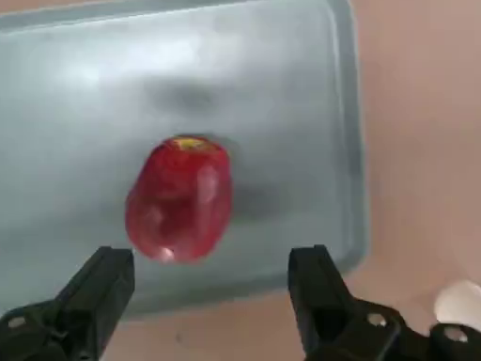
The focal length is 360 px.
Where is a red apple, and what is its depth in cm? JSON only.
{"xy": [180, 197], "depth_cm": 23.8}
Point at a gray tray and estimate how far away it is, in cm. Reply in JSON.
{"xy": [327, 98], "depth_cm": 29.8}
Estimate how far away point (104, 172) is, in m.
0.287
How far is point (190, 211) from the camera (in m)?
0.240
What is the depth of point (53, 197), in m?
0.286
